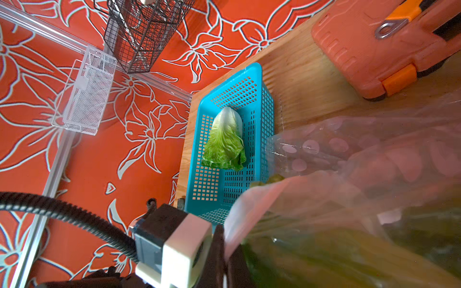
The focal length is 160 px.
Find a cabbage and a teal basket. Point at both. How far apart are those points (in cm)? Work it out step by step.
Cabbage: at (223, 148), depth ≈ 42.5 cm
Teal basket: at (215, 186), depth ≈ 51.4 cm
Difference across the image ≈ 12.1 cm
Depth difference = 51.4 - 42.5 = 8.9 cm
Straight-line distance = √(difference across the image² + depth difference²) = √(12.1² + 8.9²) = 15.0 cm
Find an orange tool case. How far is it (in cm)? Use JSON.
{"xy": [386, 41], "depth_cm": 23.4}
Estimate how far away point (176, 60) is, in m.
0.662
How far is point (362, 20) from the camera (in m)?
0.265
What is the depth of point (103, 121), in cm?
66.5
